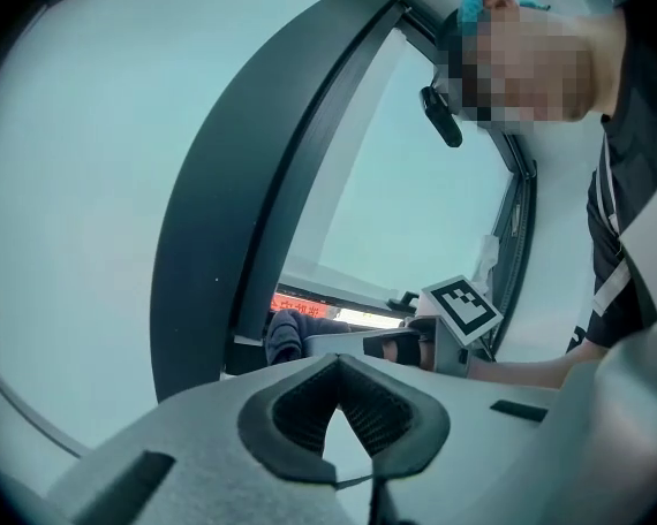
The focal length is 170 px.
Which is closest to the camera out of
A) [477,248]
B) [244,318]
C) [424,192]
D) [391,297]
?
[244,318]

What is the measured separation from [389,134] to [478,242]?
56.2 cm

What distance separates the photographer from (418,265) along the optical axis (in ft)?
1.636

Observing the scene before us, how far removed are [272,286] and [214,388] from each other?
123 millimetres

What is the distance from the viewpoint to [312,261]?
0.393m

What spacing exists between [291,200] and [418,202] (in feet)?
1.318

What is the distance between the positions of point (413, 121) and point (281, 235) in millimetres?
471

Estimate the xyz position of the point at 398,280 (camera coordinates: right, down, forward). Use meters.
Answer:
(0.206, 0.052, 0.490)

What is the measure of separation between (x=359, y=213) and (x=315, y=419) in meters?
0.385

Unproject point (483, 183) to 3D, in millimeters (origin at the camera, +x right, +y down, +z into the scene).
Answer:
(582, -307, 493)

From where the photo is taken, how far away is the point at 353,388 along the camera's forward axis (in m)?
0.081

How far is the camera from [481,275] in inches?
22.23

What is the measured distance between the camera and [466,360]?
0.327 ft

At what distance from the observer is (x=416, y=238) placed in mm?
466

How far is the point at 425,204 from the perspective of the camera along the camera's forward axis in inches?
17.39

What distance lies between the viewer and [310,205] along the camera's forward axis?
1.162 feet

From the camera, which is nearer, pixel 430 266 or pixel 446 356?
pixel 446 356

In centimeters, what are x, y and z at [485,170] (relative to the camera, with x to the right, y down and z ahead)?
(59.5, -35.9, 48.1)

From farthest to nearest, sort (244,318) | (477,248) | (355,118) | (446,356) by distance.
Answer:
1. (477,248)
2. (355,118)
3. (244,318)
4. (446,356)

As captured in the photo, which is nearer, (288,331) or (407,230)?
(288,331)

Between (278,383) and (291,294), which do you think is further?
(291,294)

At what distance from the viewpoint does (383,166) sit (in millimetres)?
375

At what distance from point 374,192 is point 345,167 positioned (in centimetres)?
9.1
